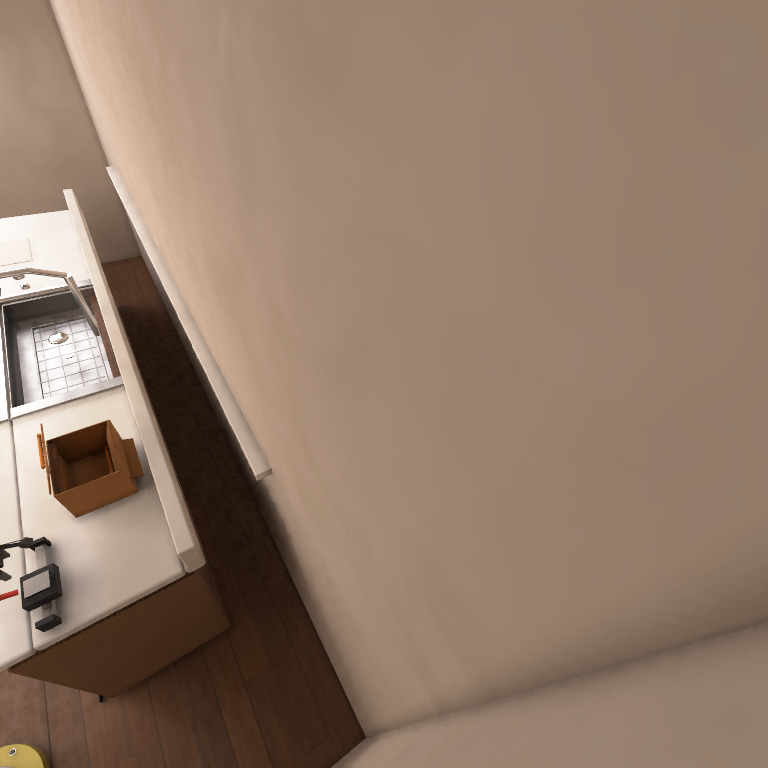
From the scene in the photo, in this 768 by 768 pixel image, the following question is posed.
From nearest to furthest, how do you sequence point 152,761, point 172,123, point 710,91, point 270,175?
1. point 710,91
2. point 270,175
3. point 172,123
4. point 152,761

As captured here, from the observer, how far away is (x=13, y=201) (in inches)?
135.02

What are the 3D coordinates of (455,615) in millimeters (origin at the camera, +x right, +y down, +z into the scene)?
(90, 291, 505)

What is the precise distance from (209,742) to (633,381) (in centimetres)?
247.9

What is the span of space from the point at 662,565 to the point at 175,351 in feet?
12.288

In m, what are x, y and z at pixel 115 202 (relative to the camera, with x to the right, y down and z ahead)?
(-2.564, -1.733, 3.835)

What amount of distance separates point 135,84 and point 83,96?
3120 millimetres

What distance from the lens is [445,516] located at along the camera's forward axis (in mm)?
435

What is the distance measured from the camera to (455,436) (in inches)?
14.35

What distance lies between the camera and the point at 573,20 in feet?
0.571

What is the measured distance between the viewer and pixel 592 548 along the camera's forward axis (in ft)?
0.887

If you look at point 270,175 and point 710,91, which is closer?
point 710,91

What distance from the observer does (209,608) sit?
1806 mm

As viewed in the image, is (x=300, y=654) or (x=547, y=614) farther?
(x=300, y=654)

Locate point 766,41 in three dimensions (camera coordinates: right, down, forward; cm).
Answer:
(12.4, -11.1, 13.0)

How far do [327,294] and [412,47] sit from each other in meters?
0.279

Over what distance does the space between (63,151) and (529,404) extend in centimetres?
463.7

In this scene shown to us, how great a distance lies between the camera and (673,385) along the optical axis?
191mm

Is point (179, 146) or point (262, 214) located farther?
point (179, 146)

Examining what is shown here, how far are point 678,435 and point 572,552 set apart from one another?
5.21 inches

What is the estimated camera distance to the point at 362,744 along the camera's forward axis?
1634mm

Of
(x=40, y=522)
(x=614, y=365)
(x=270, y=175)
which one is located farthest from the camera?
(x=40, y=522)

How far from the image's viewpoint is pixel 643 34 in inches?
6.13
